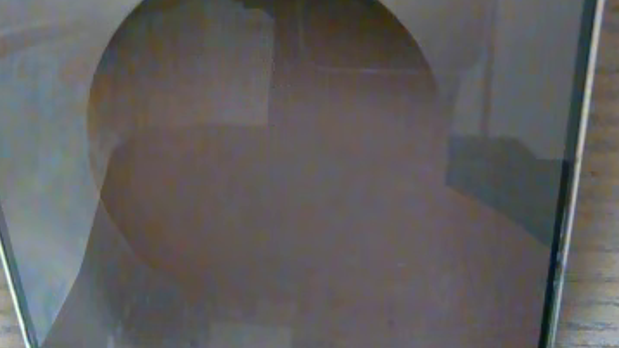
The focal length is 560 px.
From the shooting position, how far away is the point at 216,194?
83mm

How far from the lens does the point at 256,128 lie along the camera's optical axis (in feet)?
0.261

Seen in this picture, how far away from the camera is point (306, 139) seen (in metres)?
0.080

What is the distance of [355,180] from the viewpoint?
0.081 metres

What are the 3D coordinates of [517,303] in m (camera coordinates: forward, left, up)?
(0.086, -0.032, -0.020)

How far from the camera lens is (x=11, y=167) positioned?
83 mm

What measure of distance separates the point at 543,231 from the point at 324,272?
0.033 m

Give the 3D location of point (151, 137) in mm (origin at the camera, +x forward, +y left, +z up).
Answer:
(80, 23, 5)

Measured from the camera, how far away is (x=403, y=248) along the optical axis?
8.4cm

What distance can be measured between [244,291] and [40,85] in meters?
0.042

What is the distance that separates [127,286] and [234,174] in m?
0.026

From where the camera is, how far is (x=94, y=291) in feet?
0.289

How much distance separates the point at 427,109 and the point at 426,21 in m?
0.011

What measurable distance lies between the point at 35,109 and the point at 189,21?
0.026m

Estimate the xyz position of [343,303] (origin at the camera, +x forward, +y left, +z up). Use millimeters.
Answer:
(87, -5, -20)

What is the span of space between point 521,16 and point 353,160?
0.028 metres

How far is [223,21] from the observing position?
0.247 feet

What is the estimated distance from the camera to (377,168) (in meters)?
0.081
